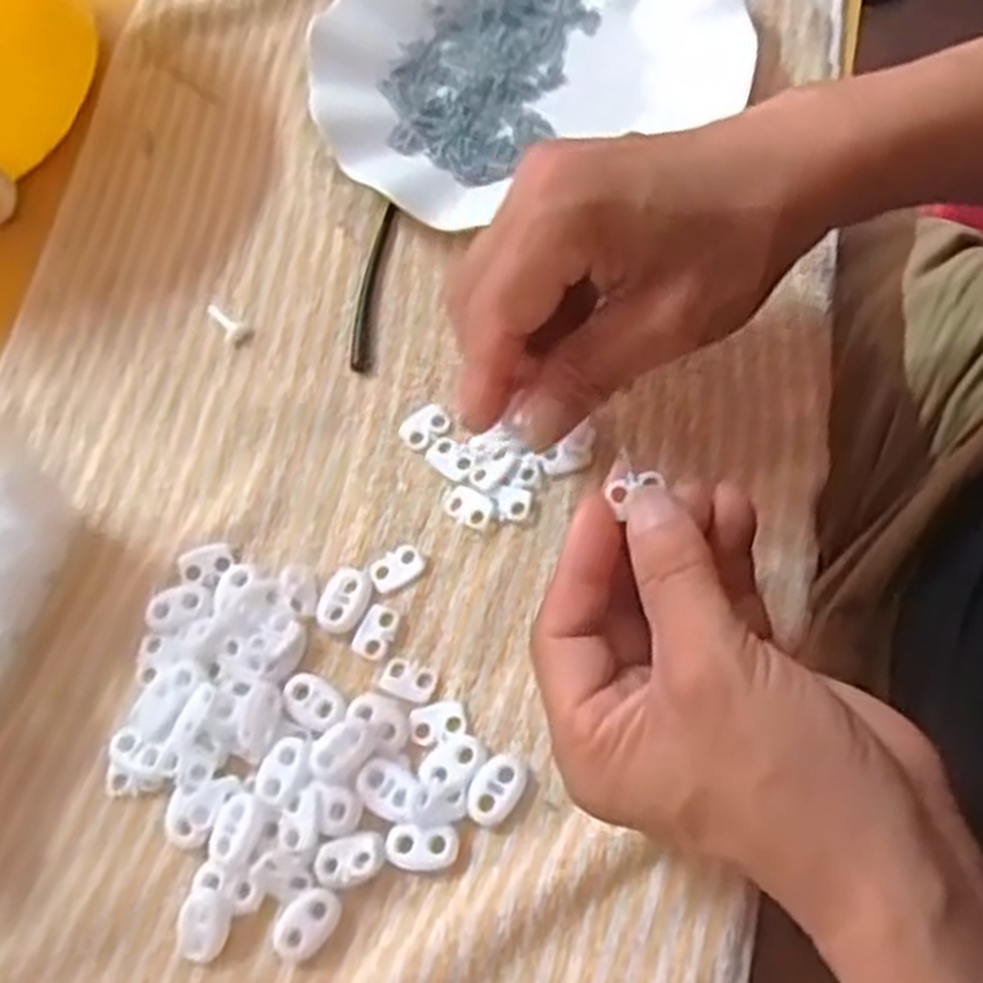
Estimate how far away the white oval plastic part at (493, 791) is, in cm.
33.5
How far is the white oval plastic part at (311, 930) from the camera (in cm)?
32.0
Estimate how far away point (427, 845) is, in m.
0.32
